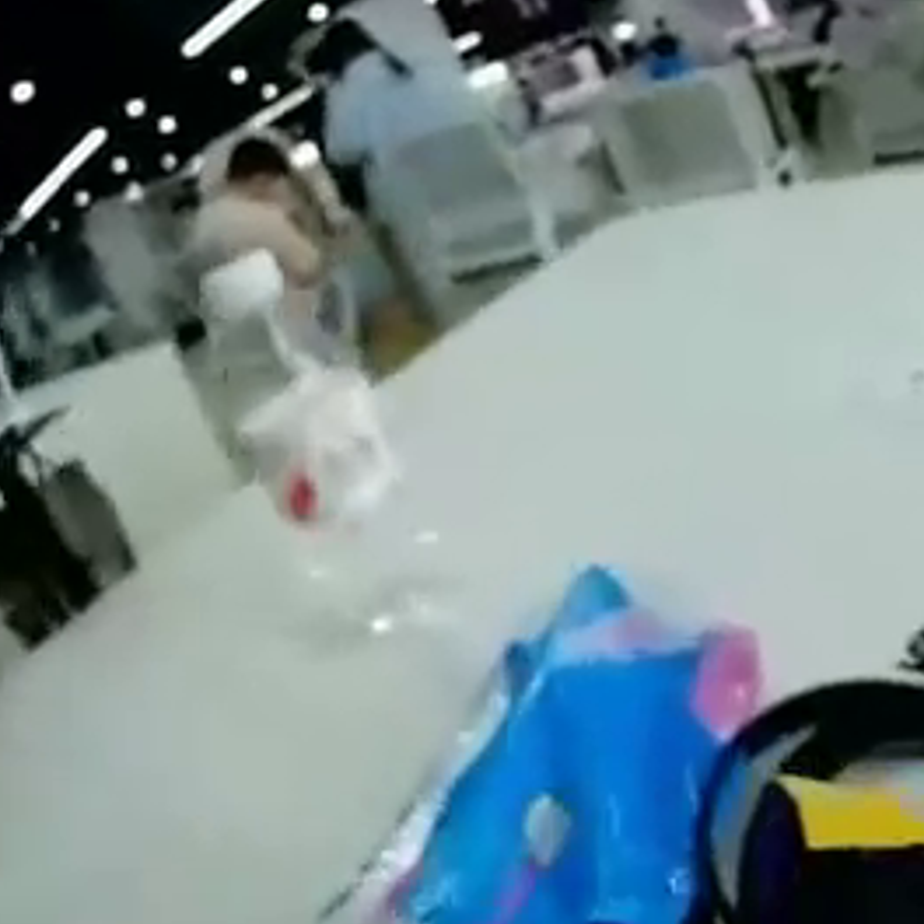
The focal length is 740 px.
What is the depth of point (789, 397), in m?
0.353
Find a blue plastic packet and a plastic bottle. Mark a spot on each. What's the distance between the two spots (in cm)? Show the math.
Blue plastic packet: at (523, 904), depth ≈ 15.3 cm
Plastic bottle: at (295, 407), depth ≈ 29.7 cm
Difference across the image ≈ 14.4 cm
Depth difference = 29.7 − 15.3 = 14.4 cm
Straight-line distance = √(difference across the image² + depth difference²) = √(14.4² + 14.4²) = 20.4 cm
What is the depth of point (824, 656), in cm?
20.3
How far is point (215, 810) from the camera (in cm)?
26.8
